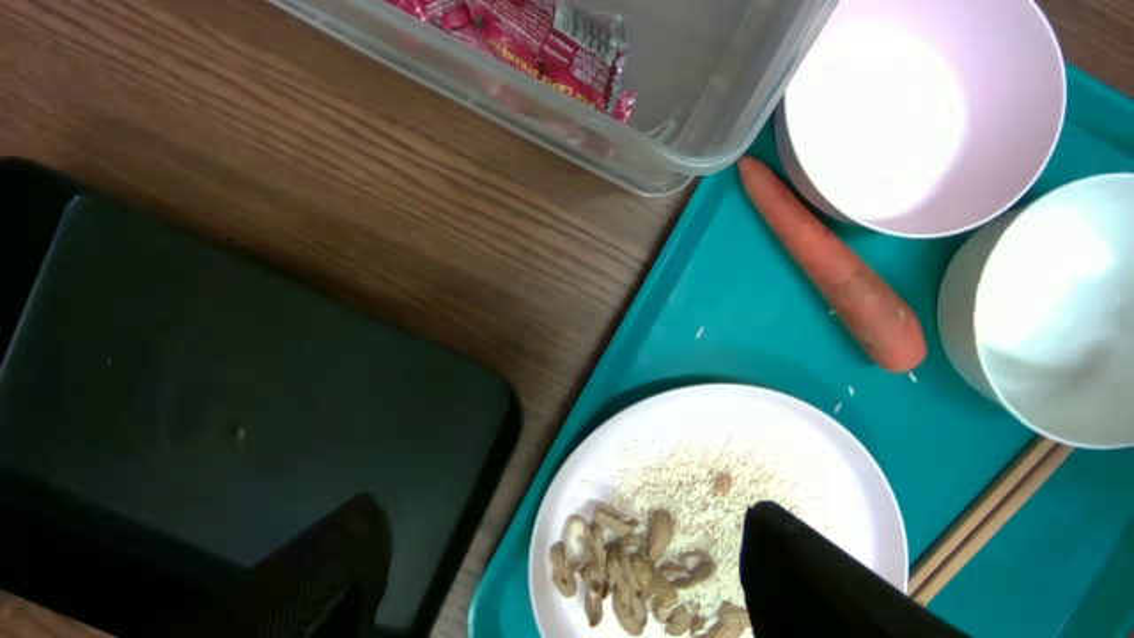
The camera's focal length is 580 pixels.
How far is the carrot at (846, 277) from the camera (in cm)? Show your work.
Actual span ≈ 12.5 cm
Edges: (752, 160), (917, 366)
Span in pixels = √((917 - 752)² + (366 - 160)²) = 264 px
Depth = focal length · actual span / span in pixels = 580 · 12.5 / 264 = 27.5 cm
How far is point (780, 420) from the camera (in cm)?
28.5
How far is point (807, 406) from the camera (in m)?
0.275
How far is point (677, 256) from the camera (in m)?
0.285
